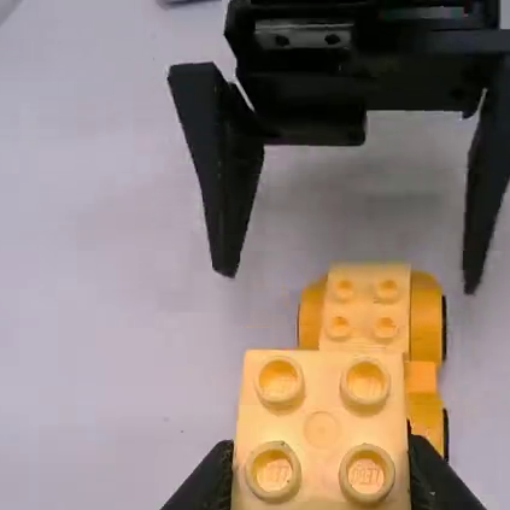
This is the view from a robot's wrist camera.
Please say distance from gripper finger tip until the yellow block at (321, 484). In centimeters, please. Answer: My estimate: 1.3 cm.
